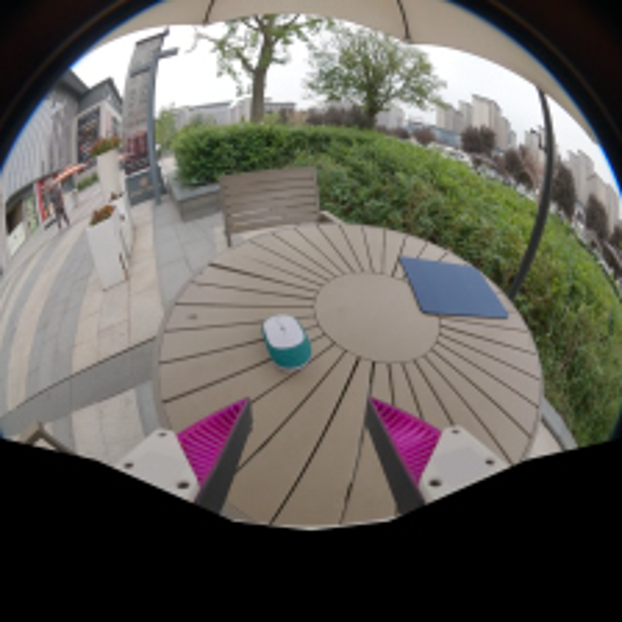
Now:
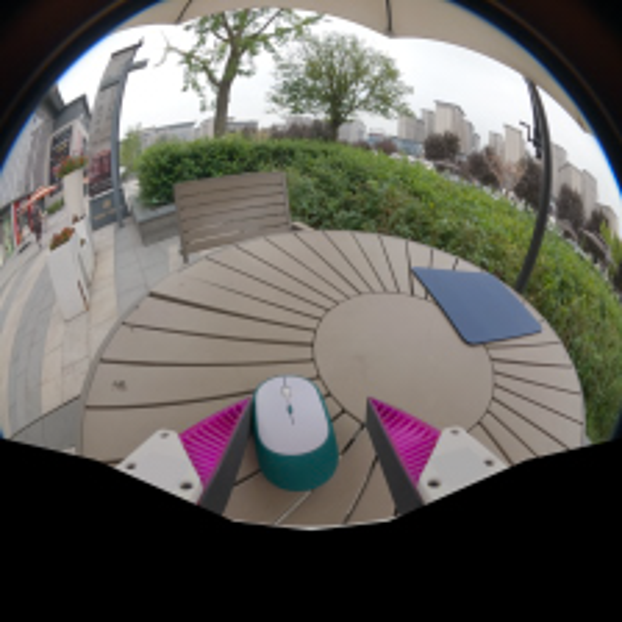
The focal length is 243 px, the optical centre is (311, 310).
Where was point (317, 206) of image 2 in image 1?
[349, 194]
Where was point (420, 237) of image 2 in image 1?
[441, 230]
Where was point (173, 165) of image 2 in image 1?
[212, 148]
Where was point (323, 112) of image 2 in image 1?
[359, 100]
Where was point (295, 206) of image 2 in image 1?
[329, 193]
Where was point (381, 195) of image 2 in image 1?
[409, 188]
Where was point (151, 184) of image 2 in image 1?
[190, 165]
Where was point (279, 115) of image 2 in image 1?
[315, 101]
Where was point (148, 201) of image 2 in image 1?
[187, 181]
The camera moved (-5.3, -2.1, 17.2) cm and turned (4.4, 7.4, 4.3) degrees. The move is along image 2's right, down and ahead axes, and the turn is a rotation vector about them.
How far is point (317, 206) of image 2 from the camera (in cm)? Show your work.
Same point in image 1: (349, 194)
Lens distortion: too large to triangulate
Estimated depth ≈ 219.1 cm
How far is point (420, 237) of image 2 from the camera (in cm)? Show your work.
Same point in image 1: (441, 230)
Lens distortion: too large to triangulate
Estimated depth ≈ 162.7 cm
